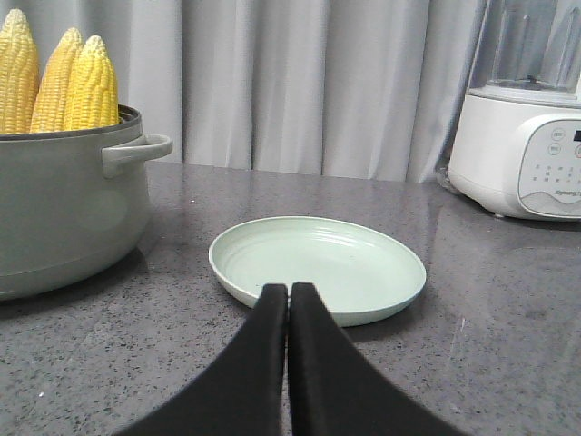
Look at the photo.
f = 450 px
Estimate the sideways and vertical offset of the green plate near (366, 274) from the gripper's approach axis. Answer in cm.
7.7 centimeters right and 15.1 centimeters down
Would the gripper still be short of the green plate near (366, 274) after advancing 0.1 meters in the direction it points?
Yes
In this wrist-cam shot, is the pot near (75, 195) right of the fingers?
No
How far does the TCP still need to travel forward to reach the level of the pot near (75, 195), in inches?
8.8 inches
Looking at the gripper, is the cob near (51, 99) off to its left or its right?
Left
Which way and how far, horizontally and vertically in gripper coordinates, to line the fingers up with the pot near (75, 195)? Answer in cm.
16.0 centimeters left and 4.6 centimeters down
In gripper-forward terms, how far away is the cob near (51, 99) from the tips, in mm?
357 millimeters
